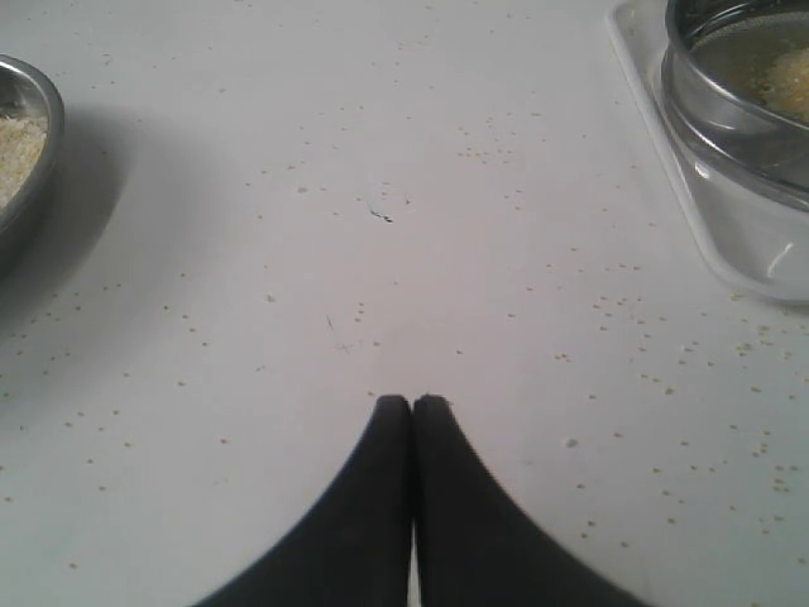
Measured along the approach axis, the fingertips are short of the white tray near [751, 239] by 18.4 centimetres.
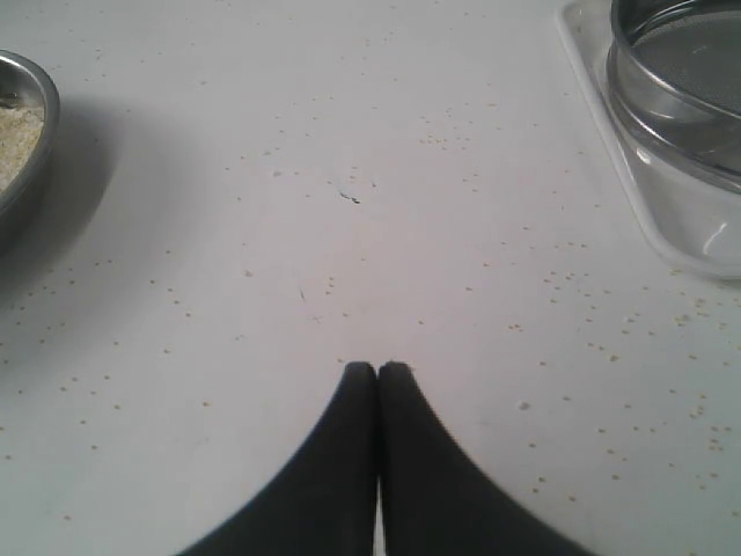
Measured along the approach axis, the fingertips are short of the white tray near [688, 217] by 18.5 centimetres.
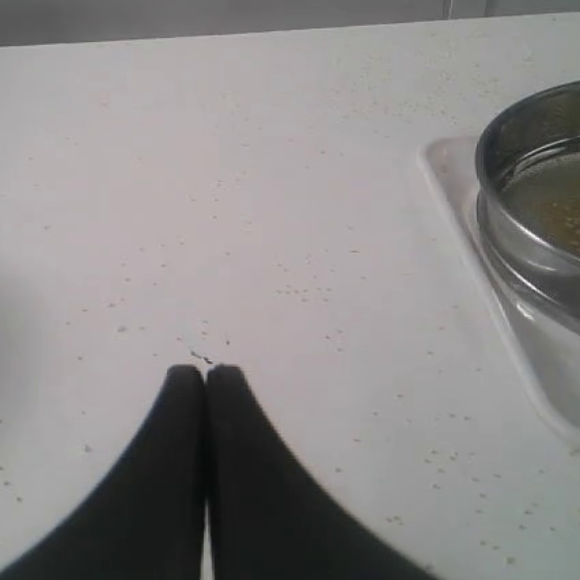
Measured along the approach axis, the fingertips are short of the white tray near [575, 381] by 17.0 centimetres.
